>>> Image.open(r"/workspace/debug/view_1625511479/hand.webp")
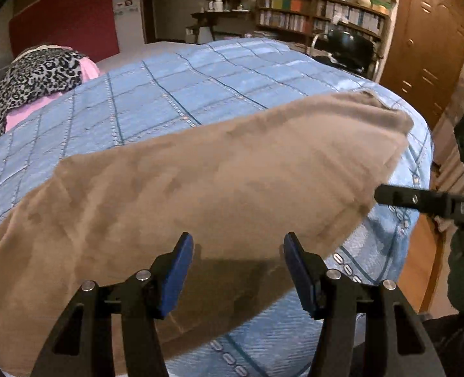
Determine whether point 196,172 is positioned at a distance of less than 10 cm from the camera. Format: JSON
{"value": false}
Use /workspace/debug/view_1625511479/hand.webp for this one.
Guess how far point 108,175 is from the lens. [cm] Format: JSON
{"value_cm": 19.4}
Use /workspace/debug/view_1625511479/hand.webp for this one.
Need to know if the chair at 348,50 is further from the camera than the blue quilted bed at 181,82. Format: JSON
{"value": true}
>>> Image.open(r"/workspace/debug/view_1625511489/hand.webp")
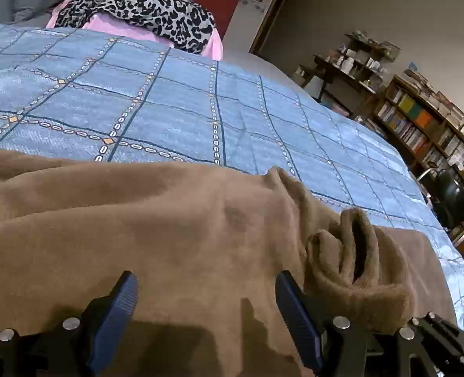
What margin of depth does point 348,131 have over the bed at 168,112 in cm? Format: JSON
{"value_cm": 38.0}
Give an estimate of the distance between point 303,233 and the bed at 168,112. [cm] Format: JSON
{"value_cm": 25.6}
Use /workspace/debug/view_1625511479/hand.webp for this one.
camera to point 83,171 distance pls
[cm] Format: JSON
{"value_cm": 19.0}
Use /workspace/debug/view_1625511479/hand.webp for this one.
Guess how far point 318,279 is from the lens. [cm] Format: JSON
{"value_cm": 7.2}
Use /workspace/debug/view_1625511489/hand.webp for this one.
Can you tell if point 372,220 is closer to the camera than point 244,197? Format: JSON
{"value": false}
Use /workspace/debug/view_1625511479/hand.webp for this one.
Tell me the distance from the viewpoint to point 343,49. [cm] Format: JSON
{"value_cm": 117.0}
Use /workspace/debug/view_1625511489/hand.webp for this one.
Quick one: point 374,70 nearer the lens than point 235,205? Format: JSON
{"value": false}
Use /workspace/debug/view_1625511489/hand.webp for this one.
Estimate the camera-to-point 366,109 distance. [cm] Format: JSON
{"value_cm": 245.4}
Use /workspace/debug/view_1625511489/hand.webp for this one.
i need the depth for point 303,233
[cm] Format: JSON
{"value_cm": 21.0}
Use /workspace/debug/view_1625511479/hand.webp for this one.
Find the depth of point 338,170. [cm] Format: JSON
{"value_cm": 20.6}
